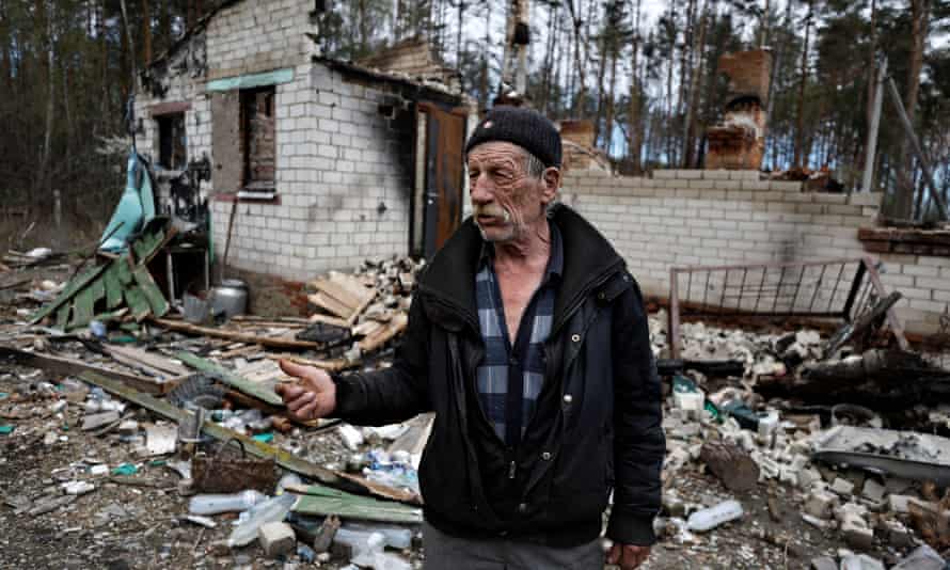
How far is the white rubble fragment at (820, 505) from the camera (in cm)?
368.9
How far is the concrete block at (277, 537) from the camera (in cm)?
302.5
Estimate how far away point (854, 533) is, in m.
3.365
